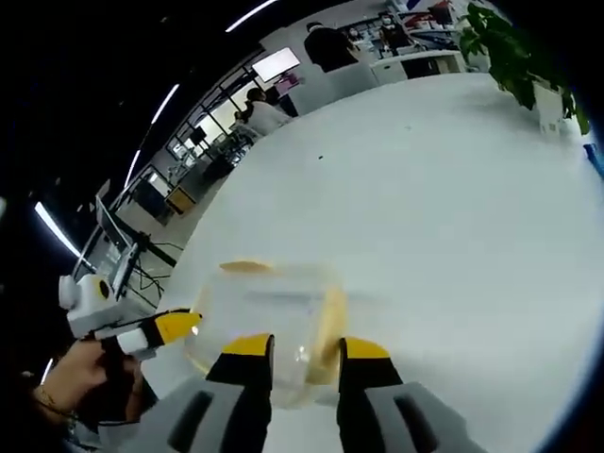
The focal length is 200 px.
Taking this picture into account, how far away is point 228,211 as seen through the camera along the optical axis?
516mm

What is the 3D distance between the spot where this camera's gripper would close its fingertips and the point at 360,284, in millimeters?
80

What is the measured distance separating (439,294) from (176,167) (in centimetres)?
572.6

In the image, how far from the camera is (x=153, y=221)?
4409mm

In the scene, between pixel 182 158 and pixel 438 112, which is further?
pixel 182 158

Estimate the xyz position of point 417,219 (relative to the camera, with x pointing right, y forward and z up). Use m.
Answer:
(0.130, 0.199, 0.024)

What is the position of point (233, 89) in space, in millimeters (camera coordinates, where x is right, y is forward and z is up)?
(-1600, 3365, 3473)

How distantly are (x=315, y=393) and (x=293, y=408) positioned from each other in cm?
2.8

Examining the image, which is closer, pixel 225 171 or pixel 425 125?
pixel 425 125

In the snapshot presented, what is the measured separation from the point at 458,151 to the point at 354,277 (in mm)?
261

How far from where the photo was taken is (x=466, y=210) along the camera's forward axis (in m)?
0.166

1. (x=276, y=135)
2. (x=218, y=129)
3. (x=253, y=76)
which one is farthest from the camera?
(x=218, y=129)

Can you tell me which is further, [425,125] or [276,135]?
[276,135]

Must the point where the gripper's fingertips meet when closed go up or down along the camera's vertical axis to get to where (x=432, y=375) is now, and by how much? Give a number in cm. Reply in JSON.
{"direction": "down", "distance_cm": 4.9}

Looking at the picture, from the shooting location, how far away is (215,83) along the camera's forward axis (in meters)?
3.195

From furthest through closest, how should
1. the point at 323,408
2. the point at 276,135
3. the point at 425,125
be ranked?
the point at 276,135
the point at 425,125
the point at 323,408

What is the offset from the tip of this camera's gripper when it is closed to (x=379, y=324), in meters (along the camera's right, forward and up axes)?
(0.057, 0.029, -0.019)

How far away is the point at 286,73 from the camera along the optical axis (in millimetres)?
1897

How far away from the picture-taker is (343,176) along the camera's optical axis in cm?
32.6

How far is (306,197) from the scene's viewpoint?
0.345m

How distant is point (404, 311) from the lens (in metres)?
0.151

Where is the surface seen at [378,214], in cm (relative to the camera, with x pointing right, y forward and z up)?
(9.4, 23.4, 3.2)

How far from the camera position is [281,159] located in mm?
552

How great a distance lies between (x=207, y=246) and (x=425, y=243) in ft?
1.519

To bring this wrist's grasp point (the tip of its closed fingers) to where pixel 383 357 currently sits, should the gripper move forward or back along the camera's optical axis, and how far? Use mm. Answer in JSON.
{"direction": "back", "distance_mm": 48}

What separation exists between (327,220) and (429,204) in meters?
0.142

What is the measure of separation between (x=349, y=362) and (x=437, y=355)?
3.79 inches
